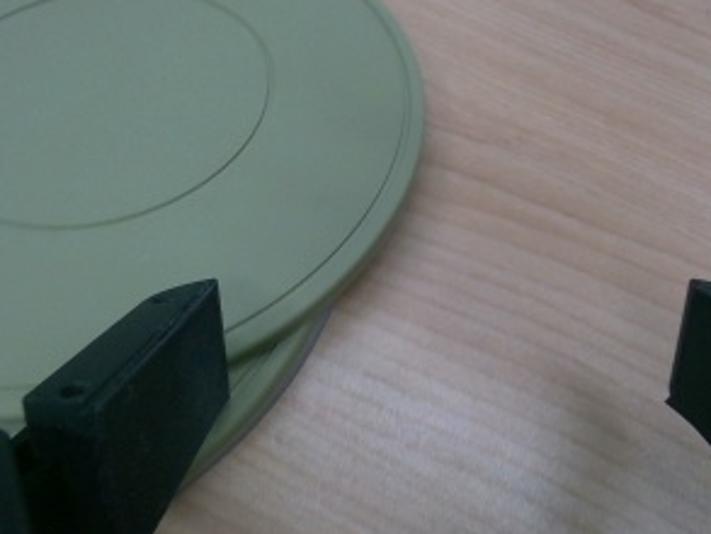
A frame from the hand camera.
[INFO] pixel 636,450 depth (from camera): 11 centimeters
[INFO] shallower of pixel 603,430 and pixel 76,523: Pixel 76,523
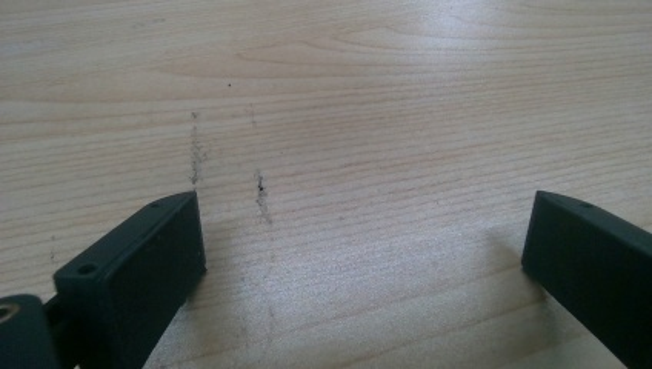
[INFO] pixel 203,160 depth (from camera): 11 centimeters
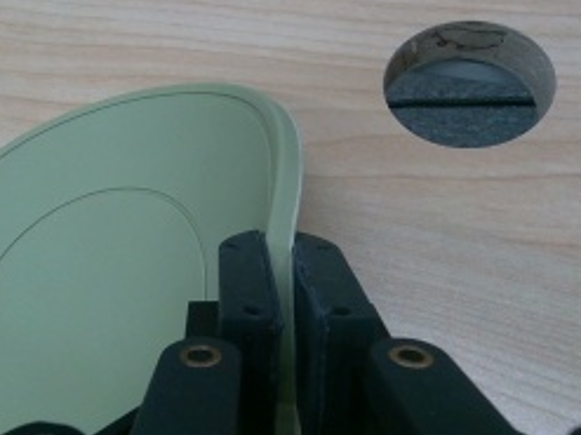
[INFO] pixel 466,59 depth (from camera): 20 centimeters
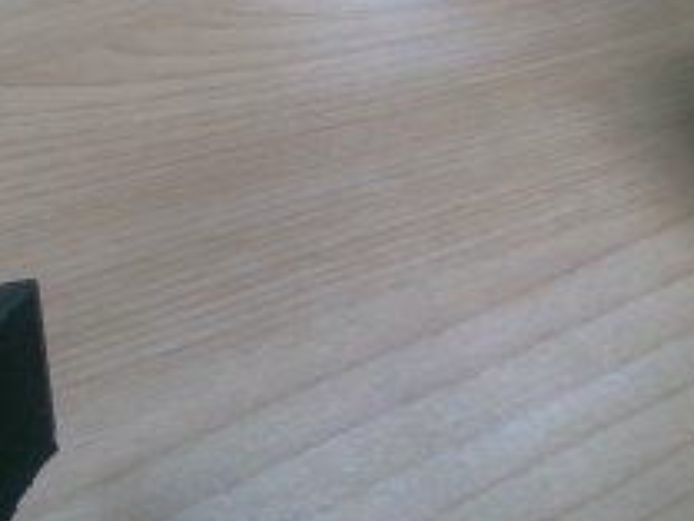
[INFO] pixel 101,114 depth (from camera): 17 centimeters
